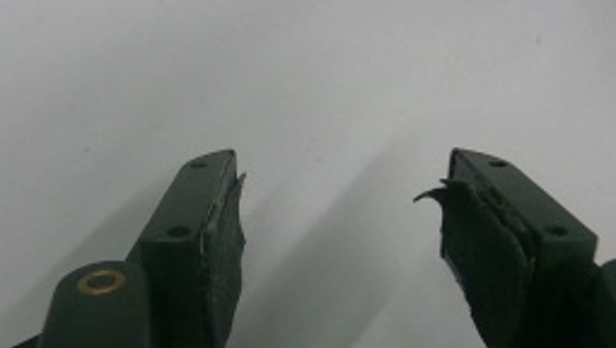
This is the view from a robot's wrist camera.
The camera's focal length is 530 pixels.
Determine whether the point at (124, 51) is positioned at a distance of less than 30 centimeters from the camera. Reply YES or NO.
YES

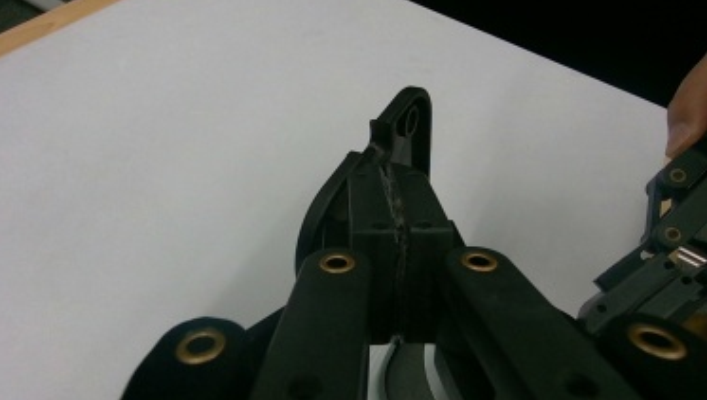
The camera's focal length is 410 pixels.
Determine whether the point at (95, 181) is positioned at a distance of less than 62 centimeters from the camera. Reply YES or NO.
YES

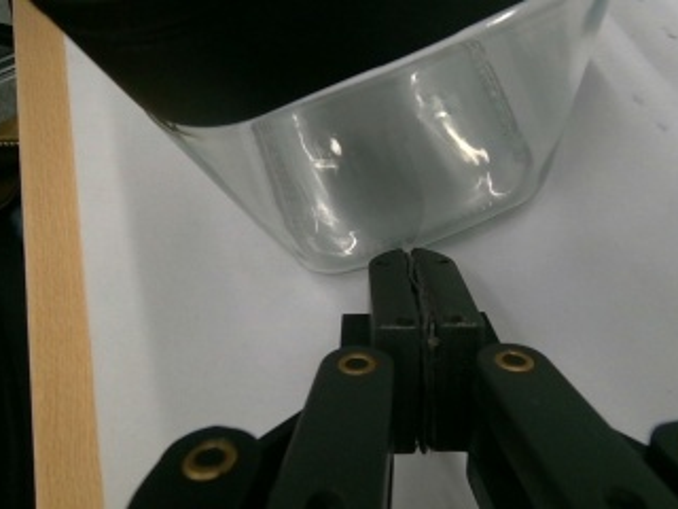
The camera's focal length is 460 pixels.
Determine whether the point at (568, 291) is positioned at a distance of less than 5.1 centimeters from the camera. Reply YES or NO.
NO

